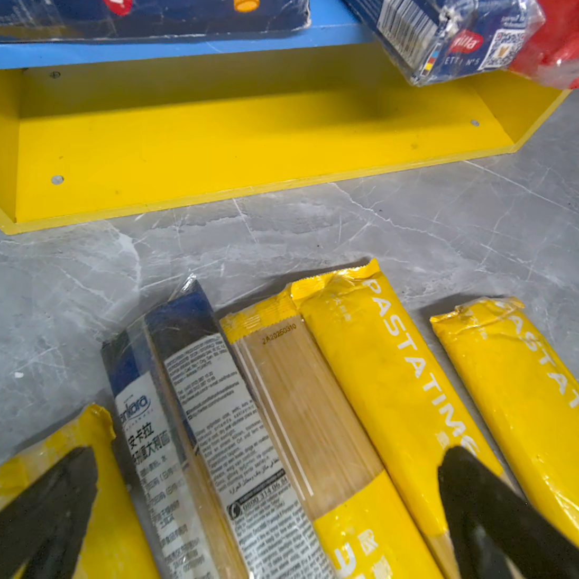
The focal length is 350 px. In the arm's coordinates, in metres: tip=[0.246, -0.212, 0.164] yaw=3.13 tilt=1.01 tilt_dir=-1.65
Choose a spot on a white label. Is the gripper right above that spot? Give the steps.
White label: pixel (272, 527)
Spot straight below the gripper: (243, 481)
Offset right in the image: about 0.015 m
Offset up in the image: about -0.020 m
Image right, in the arm's axes = (cos(yaw), sin(yaw)) = (cos(3.13), sin(3.13)) = (-1.000, 0.012)
Image up, in the arm's axes = (-sin(yaw), cos(yaw)) = (-0.012, -1.000)
Move = offset right * image right + offset up * image up = 0.015 * (-1.000, 0.012) + (-0.020) * (-0.012, -1.000) = (-0.015, 0.020) m
Target = tip + move = (0.246, -0.212) + (-0.015, 0.020) = (0.231, -0.192) m
Distance to move = sqrt((-0.015)^2 + 0.020^2) = 0.025 m
Lined up (within 0.02 m)? 0.025 >= 0.02, so no
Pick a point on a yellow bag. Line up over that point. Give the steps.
Yellow bag: pixel (117, 551)
Spot straight below the gripper: (243, 481)
Offset right in the image: about -0.065 m
Offset up in the image: about -0.029 m
Image right, in the arm's axes = (cos(yaw), sin(yaw)) = (cos(3.13), sin(3.13)) = (-1.000, 0.012)
Image up, in the arm's axes = (-sin(yaw), cos(yaw)) = (-0.012, -1.000)
Move = offset right * image right + offset up * image up = -0.065 * (-1.000, 0.012) + (-0.029) * (-0.012, -1.000) = (0.065, 0.028) m
Target = tip + move = (0.246, -0.212) + (0.065, 0.028) = (0.311, -0.184) m
Distance to move = sqrt(0.065^2 + 0.028^2) = 0.071 m
Lined up already (within 0.02 m)? 0.071 >= 0.02, so no
